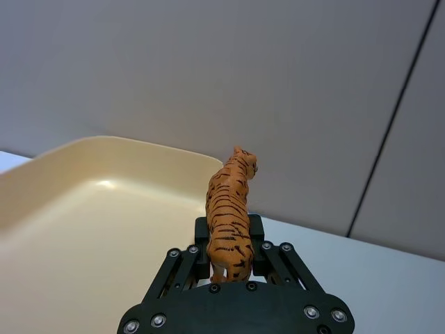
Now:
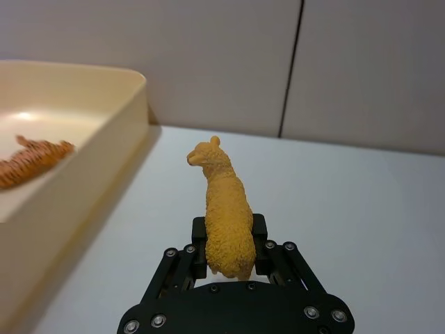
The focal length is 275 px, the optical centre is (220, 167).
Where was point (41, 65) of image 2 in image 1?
[131, 142]
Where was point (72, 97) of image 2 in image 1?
[151, 172]
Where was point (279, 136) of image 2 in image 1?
[348, 235]
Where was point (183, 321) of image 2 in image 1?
on the gripper
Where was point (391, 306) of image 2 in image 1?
out of view
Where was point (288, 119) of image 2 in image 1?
[360, 219]
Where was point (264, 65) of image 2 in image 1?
[344, 168]
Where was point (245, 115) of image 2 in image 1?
[316, 210]
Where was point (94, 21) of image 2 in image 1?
[188, 112]
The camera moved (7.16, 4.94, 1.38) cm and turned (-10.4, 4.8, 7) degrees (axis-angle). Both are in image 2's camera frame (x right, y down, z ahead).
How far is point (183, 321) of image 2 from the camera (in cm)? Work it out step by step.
Same point in image 1: it moves with the camera, so can't triangulate
Depth by eye: about 10.0 cm
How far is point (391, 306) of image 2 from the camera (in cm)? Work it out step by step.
Same point in image 1: out of view, so can't triangulate
Depth by eye: about 21.5 cm
